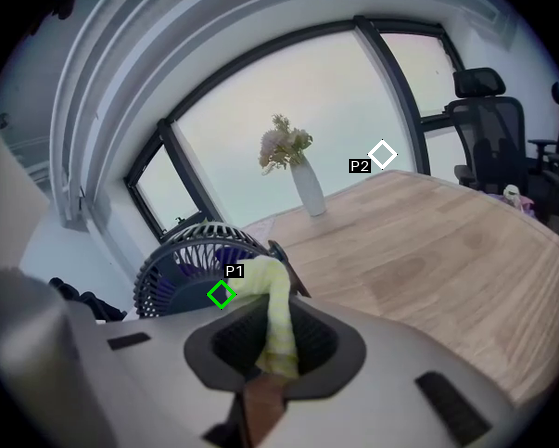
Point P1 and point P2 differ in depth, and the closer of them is point P1.
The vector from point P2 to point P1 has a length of 46.1 inches.
